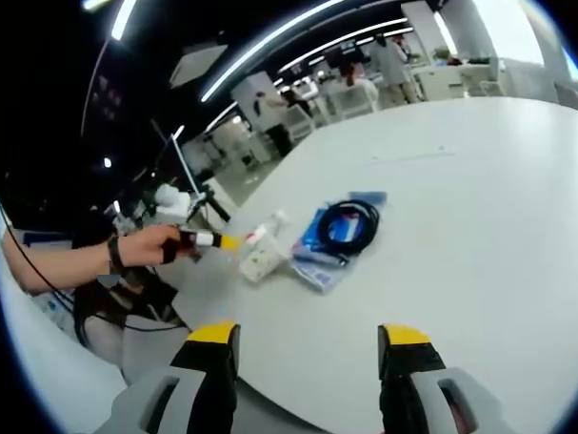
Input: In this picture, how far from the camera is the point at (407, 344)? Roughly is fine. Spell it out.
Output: Seven centimetres
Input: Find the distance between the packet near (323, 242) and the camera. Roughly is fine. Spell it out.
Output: Thirty-two centimetres
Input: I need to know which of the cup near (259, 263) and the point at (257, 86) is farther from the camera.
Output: The point at (257, 86)
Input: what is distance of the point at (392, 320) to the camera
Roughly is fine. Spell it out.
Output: Twenty centimetres
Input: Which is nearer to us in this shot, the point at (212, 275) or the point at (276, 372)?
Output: The point at (276, 372)
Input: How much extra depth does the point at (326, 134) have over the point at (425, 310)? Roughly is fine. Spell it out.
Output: Eighty centimetres
